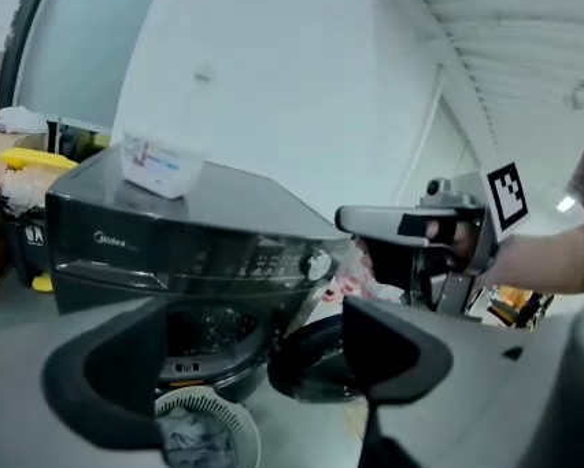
- range to the surface at (x=115, y=284) (cm): 26.0
- depth to the surface at (x=88, y=170) (cm): 24.4
- nearer the camera, the surface at (x=361, y=212) or the surface at (x=320, y=39): surface at (x=361, y=212)
- estimated depth of the surface at (x=210, y=194) (cm): 40.3
